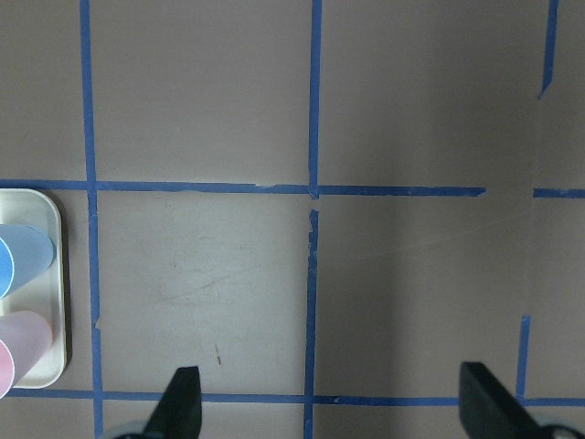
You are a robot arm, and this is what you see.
Question: Estimate the distance between the camera and pixel (70, 398). (Unit: inches) Digits only.
Answer: 19.2

Question: Estimate the distance that separates pixel (199, 352) and pixel (224, 255). (Unit: inches) Digits only.
Answer: 4.6

Question: Looking at this photo, what's the depth of pixel (372, 101)? (Unit: inches) Digits only.
Answer: 17.7

Question: Tell me how far it is between pixel (466, 166) and pixel (224, 191). (Unit: inches) Digits only.
Answer: 10.3

Question: Pixel (199, 352) — depth? (Unit: inches) Digits only.
Answer: 18.9

Question: Checking: how far is pixel (466, 166) from my camera right now? (Unit: inches) Digits only.
Answer: 18.0

Question: Say the depth of pixel (224, 191). (Unit: inches) Digits only.
Answer: 18.1

Question: Has pixel (224, 255) got more than 30 inches of space between it and the camera? Write 1 for yes and 0 for no.
Answer: 0

